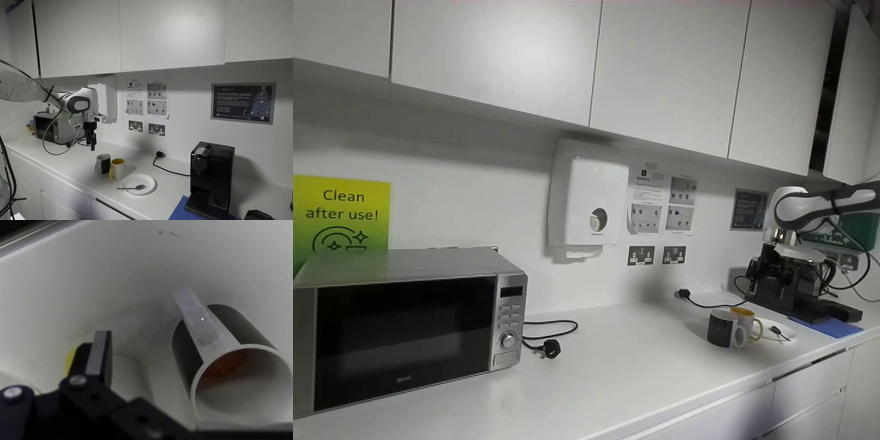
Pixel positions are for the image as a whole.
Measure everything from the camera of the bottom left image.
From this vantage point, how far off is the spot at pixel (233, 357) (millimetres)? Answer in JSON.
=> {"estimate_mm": 379}
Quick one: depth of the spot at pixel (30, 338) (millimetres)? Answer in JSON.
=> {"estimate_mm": 363}
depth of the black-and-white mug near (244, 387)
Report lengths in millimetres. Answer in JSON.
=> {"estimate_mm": 359}
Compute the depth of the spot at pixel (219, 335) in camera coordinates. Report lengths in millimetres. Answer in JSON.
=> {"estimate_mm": 300}
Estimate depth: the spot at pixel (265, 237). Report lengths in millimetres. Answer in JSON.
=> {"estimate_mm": 347}
